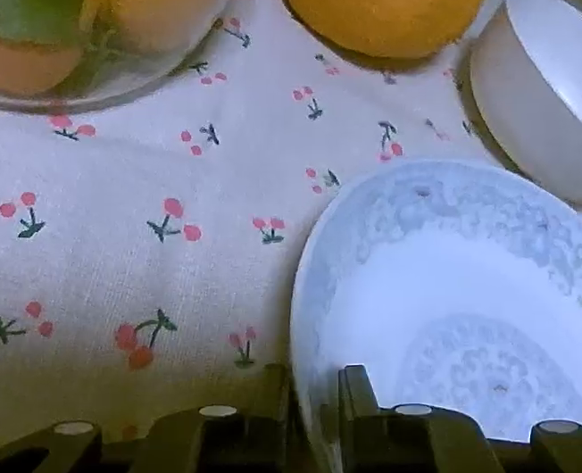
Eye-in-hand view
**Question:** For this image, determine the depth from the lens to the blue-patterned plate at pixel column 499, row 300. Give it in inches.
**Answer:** 8.5 inches

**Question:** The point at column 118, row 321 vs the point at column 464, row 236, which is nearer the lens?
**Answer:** the point at column 118, row 321

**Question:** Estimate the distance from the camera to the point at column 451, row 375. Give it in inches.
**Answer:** 7.5 inches

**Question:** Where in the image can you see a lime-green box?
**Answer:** I don't see a lime-green box.

